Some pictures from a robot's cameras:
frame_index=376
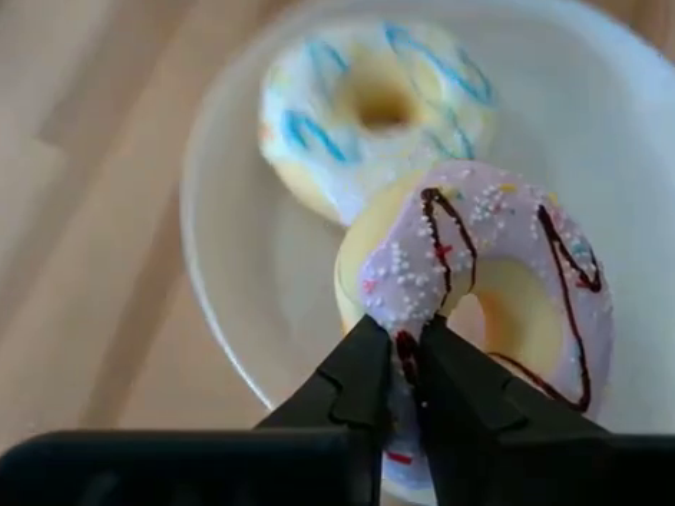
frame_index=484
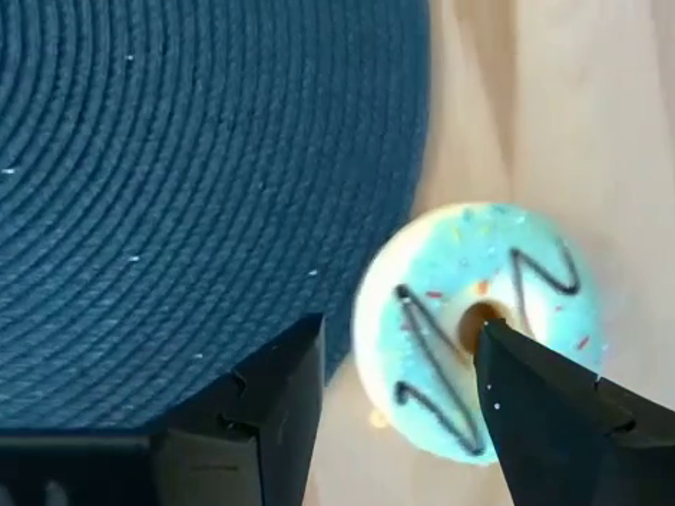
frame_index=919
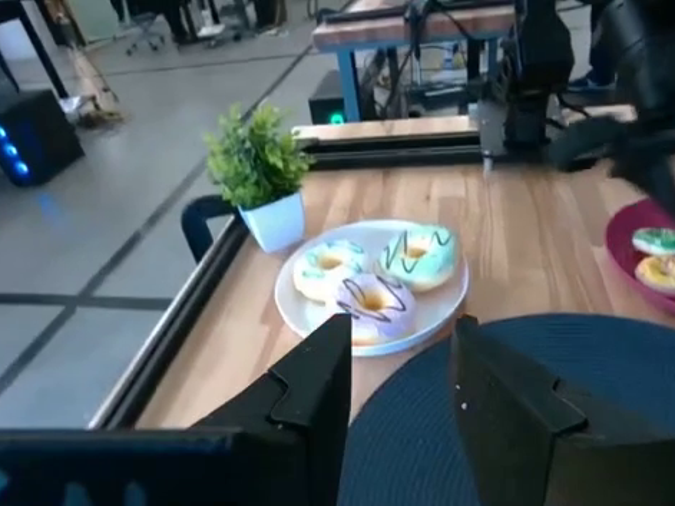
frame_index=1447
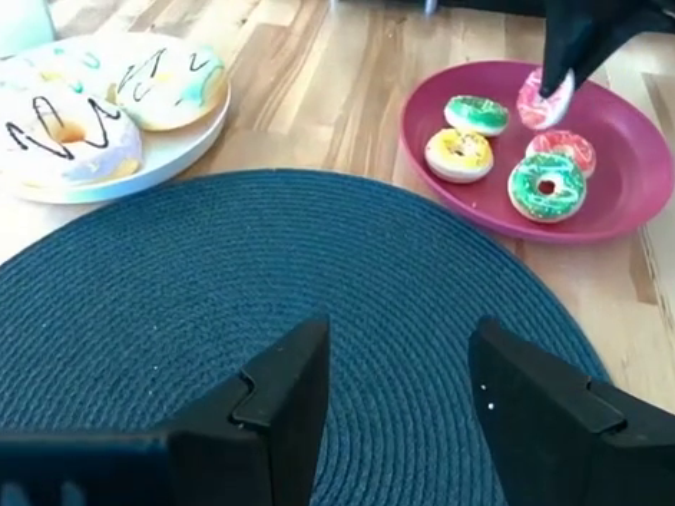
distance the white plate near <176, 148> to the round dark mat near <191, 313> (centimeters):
13.9
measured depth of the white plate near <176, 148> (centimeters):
34.9
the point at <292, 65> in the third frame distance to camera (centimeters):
471.9
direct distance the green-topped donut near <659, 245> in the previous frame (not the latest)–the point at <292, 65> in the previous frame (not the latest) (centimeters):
474.3
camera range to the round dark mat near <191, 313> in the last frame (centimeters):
27.2
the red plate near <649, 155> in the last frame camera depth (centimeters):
33.5
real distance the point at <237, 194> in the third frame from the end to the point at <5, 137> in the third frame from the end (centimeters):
7.4
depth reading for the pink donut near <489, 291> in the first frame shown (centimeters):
11.5
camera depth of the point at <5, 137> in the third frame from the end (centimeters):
15.5
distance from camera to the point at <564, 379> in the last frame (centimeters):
7.2
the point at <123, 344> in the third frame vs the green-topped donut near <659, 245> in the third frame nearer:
green-topped donut near <659, 245> in the third frame
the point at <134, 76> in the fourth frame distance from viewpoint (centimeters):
36.5
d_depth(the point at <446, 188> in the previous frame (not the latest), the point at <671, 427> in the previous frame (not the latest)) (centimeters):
32.2
